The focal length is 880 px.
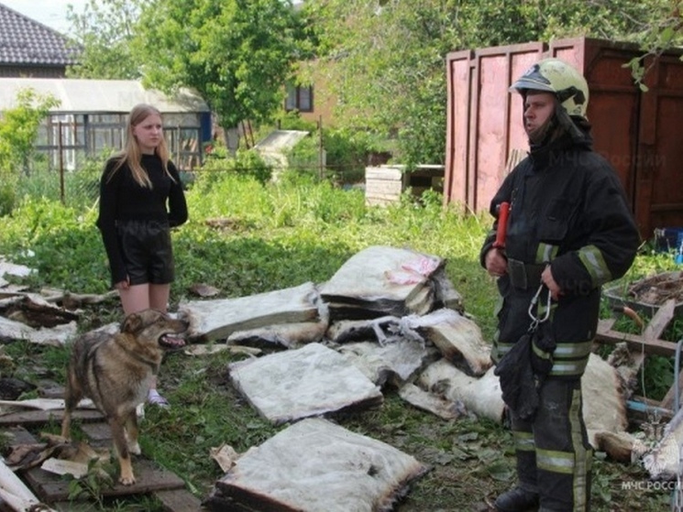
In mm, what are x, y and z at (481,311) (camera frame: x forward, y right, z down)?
(7985, 1275, 509)

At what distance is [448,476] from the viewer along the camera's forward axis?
4813 mm

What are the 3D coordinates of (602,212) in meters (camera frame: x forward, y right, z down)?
(3.71, 1.10, -0.18)

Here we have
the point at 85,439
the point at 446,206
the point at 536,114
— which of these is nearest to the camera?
the point at 536,114

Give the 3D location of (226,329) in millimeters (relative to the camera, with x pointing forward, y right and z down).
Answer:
(7003, -914, 585)

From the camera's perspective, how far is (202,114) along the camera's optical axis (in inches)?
1073

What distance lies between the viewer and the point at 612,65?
10.9 m

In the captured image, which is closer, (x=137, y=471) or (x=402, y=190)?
(x=137, y=471)

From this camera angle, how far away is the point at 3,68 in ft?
117

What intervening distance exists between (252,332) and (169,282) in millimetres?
1331

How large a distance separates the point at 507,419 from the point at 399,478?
1233 mm

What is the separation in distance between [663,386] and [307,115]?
31716 millimetres

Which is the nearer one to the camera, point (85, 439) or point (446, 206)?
point (85, 439)

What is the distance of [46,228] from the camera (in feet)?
40.3

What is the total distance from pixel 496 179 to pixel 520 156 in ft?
2.74

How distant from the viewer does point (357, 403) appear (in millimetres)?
5508

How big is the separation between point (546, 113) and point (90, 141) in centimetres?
2313

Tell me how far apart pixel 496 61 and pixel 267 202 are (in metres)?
4.65

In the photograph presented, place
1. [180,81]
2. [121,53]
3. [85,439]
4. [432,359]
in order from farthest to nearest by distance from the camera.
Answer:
[121,53]
[180,81]
[432,359]
[85,439]

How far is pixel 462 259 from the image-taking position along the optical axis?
10.6 metres

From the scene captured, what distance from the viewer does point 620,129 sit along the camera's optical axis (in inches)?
436

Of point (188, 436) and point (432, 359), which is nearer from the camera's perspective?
point (188, 436)

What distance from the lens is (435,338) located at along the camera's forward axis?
246 inches
